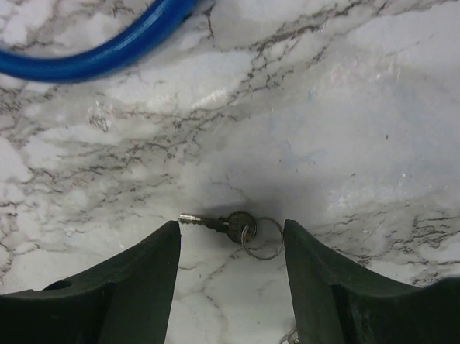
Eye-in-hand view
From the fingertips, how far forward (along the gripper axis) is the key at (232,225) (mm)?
11 mm
